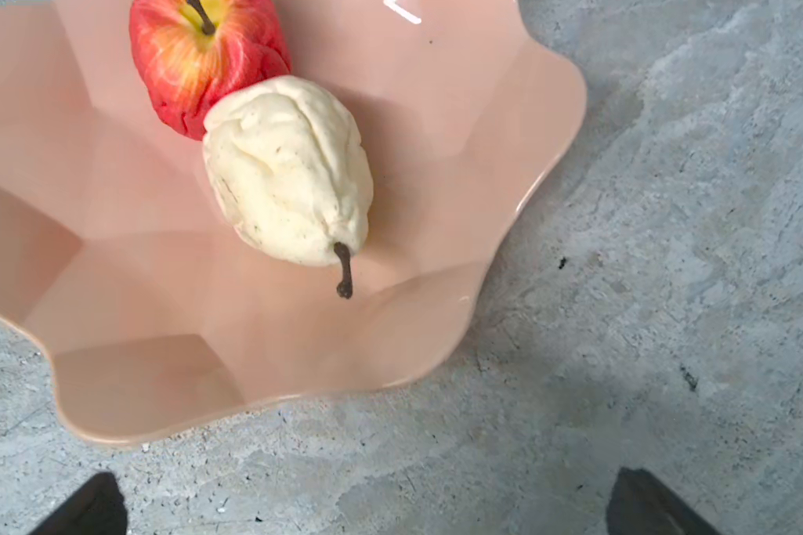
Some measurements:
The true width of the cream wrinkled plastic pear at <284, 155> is 5.5 cm.
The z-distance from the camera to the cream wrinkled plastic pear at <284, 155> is 17.9 cm.
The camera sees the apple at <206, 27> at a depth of 20.7 cm.
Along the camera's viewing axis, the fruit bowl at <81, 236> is 22.3 cm out.
